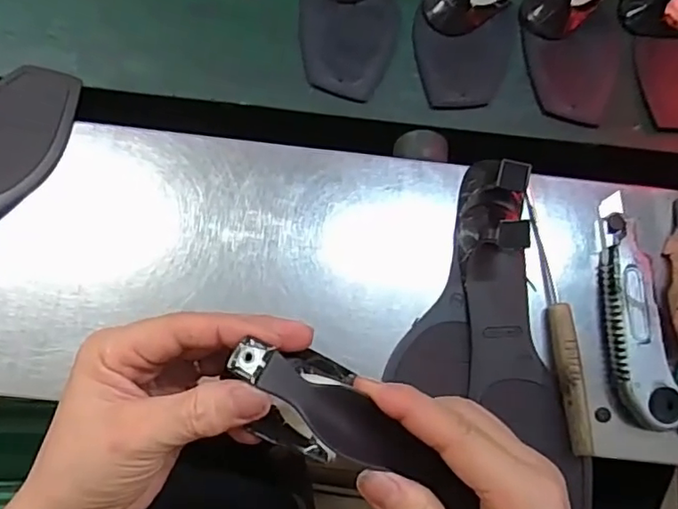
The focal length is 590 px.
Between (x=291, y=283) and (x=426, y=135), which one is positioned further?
(x=426, y=135)

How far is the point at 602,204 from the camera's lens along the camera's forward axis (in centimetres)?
43.9

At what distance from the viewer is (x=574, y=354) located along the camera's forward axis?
15.58 inches

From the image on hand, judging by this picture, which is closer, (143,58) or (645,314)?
(645,314)

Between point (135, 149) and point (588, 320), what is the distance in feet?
1.14

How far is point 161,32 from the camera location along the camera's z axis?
47.1cm

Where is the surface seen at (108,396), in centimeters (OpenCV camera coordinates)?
(-10.2, 6.2, 25.2)

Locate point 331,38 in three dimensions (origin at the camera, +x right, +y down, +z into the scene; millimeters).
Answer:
(-7, -171, 474)

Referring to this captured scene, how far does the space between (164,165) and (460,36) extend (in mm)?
256

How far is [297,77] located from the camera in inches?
18.28

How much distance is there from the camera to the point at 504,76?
18.80 inches

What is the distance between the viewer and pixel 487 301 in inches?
15.95

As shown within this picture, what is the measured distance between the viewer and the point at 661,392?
40.0 cm

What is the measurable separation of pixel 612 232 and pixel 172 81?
347 millimetres

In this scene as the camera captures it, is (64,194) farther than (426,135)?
No

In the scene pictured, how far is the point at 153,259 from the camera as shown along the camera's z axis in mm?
405

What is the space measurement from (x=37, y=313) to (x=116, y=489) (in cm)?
19.2

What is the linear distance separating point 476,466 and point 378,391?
0.163ft

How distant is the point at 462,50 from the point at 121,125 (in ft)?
0.89

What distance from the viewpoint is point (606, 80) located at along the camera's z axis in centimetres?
48.4

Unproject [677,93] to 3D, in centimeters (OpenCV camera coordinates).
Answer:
(26.9, -12.7, 48.1)
